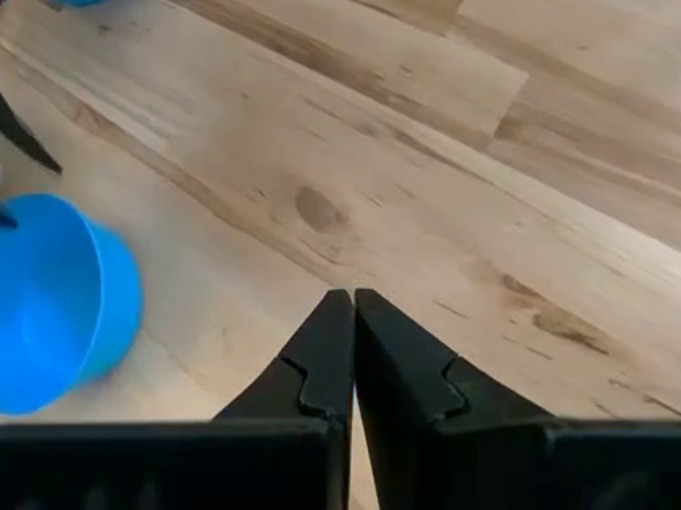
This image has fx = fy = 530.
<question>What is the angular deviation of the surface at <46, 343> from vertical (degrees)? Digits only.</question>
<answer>80</answer>
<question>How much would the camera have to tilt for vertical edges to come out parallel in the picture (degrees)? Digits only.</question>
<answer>70</answer>
